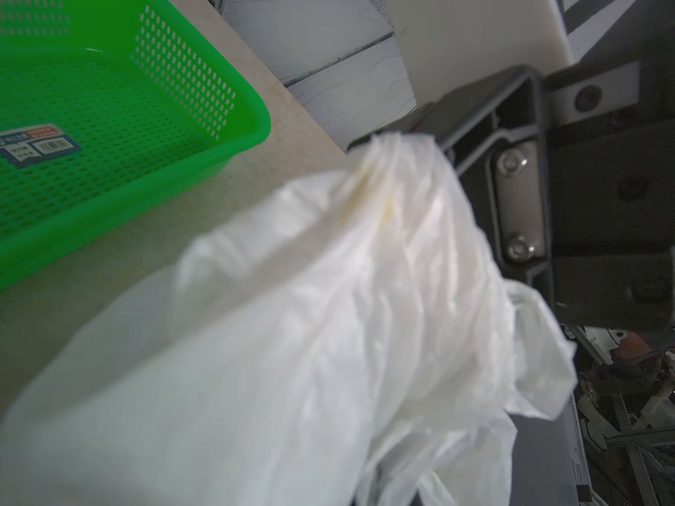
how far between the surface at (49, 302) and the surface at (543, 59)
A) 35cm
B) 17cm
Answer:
A
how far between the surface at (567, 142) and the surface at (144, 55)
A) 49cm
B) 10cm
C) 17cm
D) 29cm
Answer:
A
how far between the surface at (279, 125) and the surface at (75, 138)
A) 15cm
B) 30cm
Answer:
B
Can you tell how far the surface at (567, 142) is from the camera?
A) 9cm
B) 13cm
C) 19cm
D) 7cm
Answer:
D
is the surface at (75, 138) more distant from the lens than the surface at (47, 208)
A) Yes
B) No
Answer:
A
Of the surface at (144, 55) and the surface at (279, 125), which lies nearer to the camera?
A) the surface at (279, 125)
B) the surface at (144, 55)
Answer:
B
